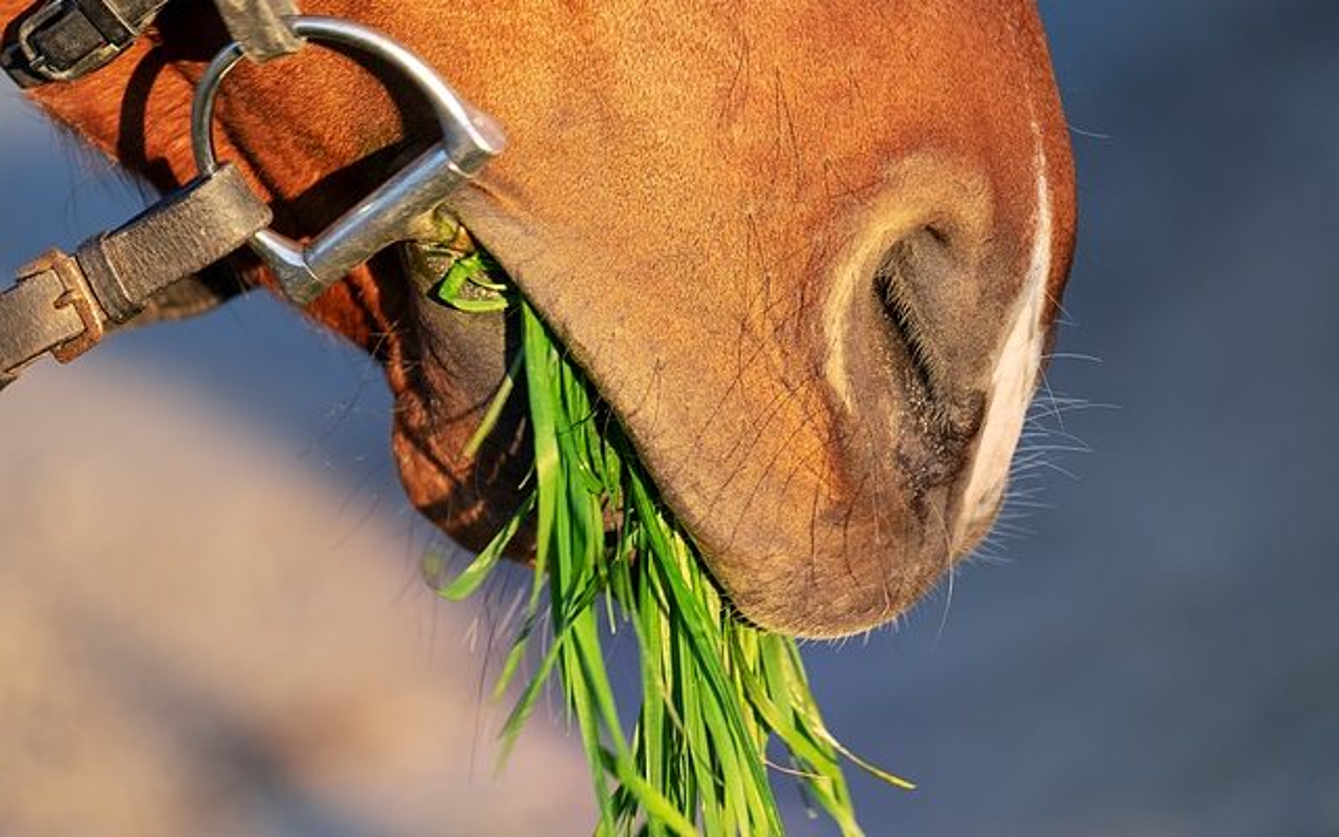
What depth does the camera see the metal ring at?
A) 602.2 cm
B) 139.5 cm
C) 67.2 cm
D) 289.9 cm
C
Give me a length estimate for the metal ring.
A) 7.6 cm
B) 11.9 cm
A
